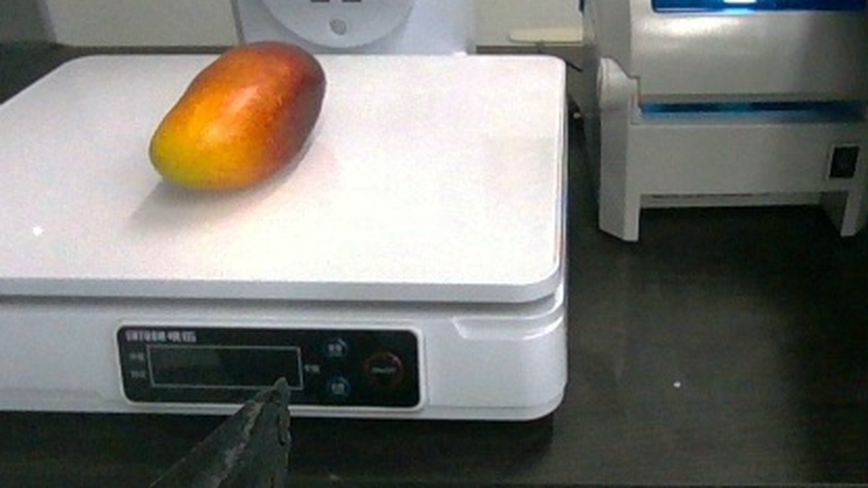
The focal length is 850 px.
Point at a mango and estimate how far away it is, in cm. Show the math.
Location: (245, 119)
Endpoints: (192, 80), (292, 159)
Size in pixels = √((292 - 192)² + (159 - 80)²) = 127 px
Physical size ≈ 5.9 cm
Distance from the camera = focal length × physical size / size in pixels = 850 × 5.9 / 127 = 39.5 cm
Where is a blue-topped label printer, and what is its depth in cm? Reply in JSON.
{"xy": [735, 36], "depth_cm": 48.0}
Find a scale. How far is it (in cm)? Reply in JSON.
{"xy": [151, 272], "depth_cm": 35.7}
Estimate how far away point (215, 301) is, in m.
0.36
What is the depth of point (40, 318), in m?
0.36
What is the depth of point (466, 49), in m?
0.68
